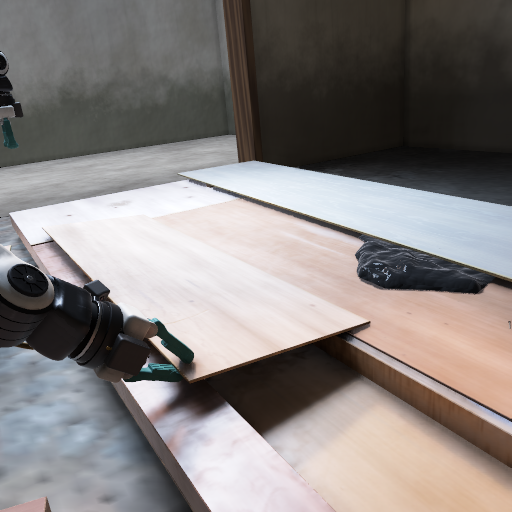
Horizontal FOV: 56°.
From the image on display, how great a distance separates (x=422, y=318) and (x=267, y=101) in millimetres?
1843

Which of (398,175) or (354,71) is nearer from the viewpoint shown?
(398,175)

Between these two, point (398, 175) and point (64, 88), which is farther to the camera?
point (64, 88)

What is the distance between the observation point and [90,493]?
0.536 metres

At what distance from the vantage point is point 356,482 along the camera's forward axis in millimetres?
460

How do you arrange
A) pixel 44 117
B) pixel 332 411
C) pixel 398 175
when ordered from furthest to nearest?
pixel 44 117 → pixel 398 175 → pixel 332 411

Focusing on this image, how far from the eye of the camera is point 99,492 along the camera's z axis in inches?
21.11

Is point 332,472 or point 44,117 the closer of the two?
point 332,472

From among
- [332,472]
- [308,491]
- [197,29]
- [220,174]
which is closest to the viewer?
[308,491]

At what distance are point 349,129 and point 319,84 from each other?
31.4 centimetres

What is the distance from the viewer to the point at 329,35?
2.403m

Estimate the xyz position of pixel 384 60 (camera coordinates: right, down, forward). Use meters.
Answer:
(0.704, -1.071, 2.632)

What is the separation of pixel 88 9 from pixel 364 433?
4084 mm

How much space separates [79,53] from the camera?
3763 millimetres

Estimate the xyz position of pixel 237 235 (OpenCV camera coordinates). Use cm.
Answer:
(-4.3, -4.8, 112.4)

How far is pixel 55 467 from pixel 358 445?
1.186 ft

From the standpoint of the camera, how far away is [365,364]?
612 millimetres

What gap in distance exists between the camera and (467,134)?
98.19 inches

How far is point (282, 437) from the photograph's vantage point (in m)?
0.528

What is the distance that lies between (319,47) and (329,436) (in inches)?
88.53

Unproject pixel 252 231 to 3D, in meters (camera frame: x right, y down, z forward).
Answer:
(-0.008, -0.058, 1.144)

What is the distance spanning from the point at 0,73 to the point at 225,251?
732 mm

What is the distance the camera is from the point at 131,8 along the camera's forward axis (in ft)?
12.752
